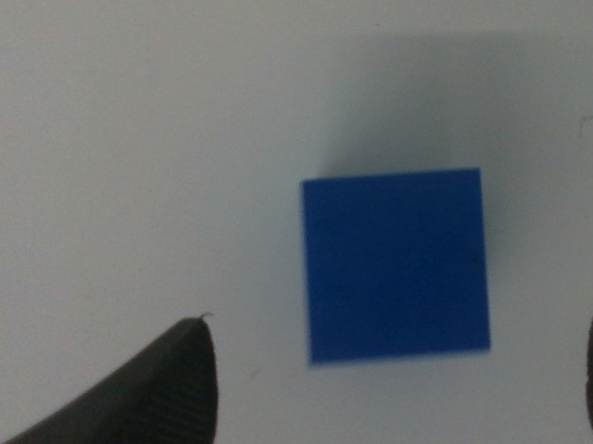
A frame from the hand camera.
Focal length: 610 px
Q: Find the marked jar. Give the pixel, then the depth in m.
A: no marked jar in this image
